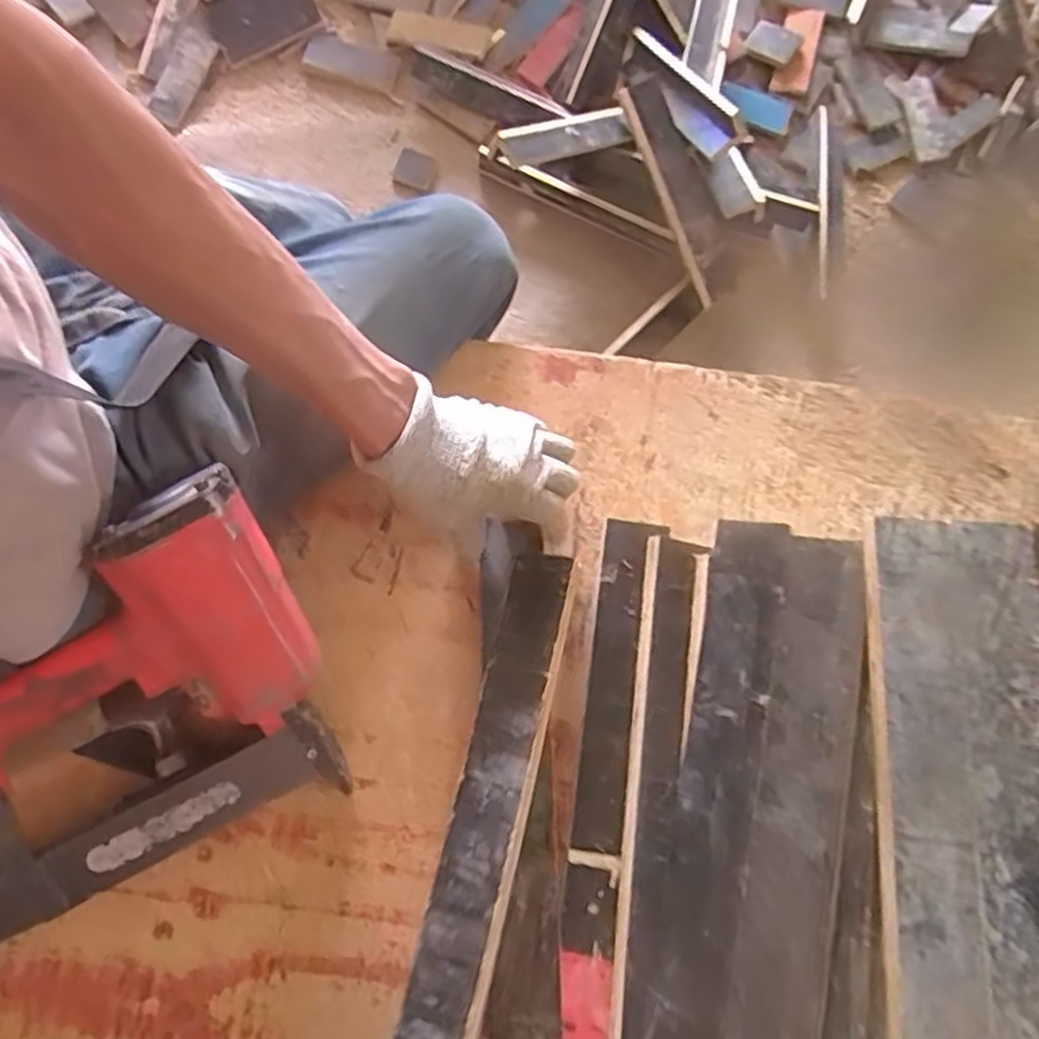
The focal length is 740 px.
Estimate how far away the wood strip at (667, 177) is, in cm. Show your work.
Edges: (637, 77), (719, 287)
Real span ≈ 37.3 cm
Span in pixels = sqrt((719 - 637)^2 + (287 - 77)^2) = 225 px
Distance from the camera = focal length * real span / span in pixels = 740 * 37.3 / 225 = 122.7 cm
